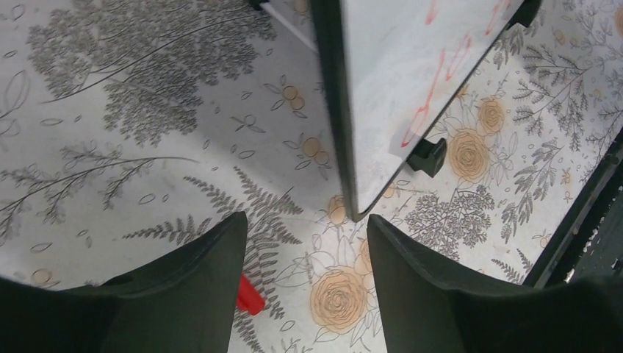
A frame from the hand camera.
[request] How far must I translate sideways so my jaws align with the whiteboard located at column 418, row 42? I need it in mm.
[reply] Right 36 mm.
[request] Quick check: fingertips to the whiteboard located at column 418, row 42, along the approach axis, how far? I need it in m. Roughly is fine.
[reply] 0.02 m.
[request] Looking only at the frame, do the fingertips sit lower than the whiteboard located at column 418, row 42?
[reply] Yes.
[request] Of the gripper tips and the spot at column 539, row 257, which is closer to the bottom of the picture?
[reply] The spot at column 539, row 257.
